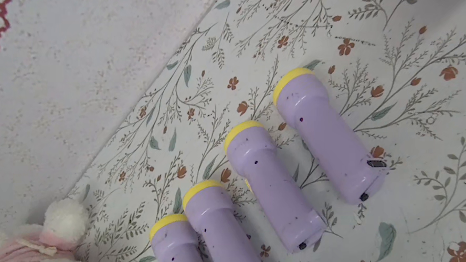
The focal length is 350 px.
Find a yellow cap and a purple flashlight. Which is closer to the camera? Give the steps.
Yellow cap: pixel (178, 216), depth ≈ 35.7 cm
Purple flashlight: pixel (356, 173), depth ≈ 25.4 cm
Depths: 25.4 < 35.7
Answer: purple flashlight
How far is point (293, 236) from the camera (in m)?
0.28
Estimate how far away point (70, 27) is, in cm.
46.2
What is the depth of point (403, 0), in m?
0.31
